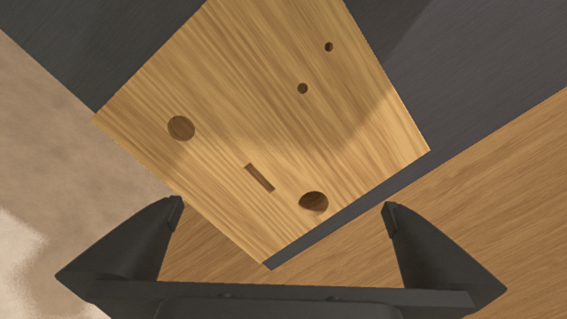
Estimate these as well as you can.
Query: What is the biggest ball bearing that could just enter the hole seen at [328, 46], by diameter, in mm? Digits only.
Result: 5
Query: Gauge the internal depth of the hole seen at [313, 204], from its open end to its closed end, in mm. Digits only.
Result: 27
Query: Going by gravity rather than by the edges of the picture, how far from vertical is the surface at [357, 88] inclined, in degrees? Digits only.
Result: 90
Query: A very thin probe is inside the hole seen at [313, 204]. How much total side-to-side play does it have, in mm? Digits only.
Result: 21
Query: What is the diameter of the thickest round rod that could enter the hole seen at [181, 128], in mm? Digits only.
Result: 16
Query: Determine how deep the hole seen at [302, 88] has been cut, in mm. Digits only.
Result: 7
